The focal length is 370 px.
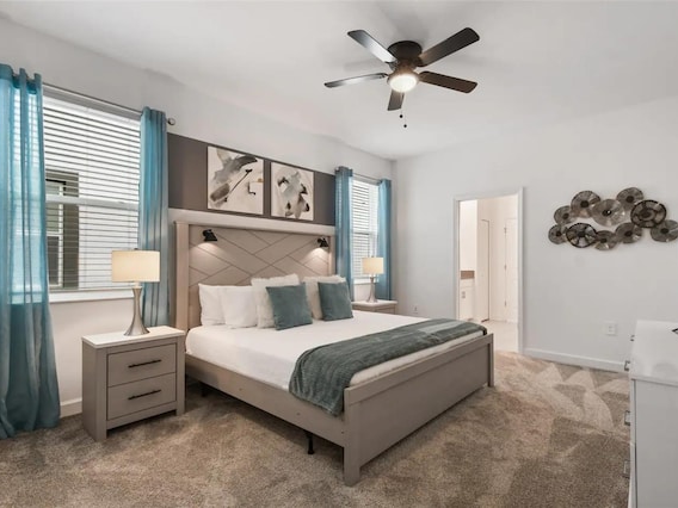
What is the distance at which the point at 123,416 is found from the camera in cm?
254

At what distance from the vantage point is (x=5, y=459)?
7.29 ft

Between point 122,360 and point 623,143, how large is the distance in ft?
16.5

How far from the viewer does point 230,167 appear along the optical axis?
3.82m

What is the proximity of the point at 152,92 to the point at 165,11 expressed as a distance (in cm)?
100

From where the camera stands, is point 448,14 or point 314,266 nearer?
point 448,14

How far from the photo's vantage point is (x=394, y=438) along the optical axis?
223cm

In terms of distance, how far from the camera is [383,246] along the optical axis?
5.53 metres

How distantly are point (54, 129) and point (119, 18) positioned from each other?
0.95m

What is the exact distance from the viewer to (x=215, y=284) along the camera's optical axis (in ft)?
11.9

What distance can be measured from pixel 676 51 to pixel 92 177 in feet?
15.2

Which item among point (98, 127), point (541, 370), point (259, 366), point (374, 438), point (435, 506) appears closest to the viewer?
point (435, 506)

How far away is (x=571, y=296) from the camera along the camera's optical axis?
413 cm

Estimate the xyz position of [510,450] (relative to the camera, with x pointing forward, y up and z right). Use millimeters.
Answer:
(2237, -1213, 1060)

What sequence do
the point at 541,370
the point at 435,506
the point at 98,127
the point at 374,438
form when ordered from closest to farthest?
the point at 435,506 < the point at 374,438 < the point at 98,127 < the point at 541,370

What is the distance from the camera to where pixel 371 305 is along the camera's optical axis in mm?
4699

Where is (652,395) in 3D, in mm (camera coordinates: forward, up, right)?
(1327, -525, 1164)

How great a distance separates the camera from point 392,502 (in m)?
1.78

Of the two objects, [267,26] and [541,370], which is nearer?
[267,26]

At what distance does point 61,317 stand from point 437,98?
3738mm

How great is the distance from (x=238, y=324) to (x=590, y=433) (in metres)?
2.75

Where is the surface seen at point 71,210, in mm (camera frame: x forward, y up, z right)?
(2879, 332, -2041)

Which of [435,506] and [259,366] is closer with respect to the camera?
[435,506]
